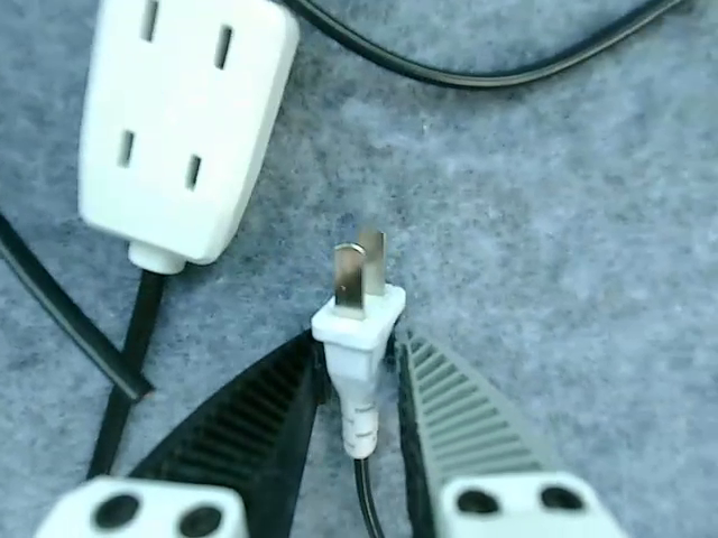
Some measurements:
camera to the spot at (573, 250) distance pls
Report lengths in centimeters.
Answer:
11 cm
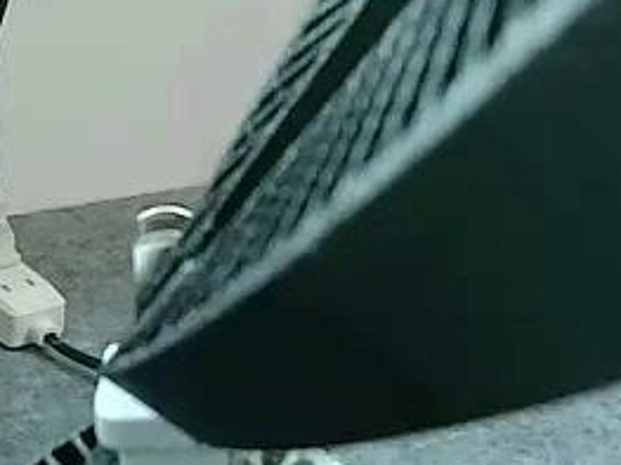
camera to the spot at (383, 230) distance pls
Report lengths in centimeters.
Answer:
7 cm
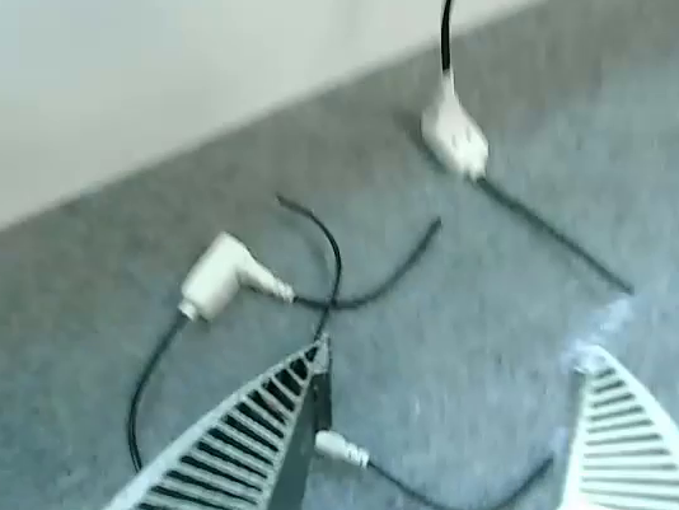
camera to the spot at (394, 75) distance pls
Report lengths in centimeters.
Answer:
44 cm
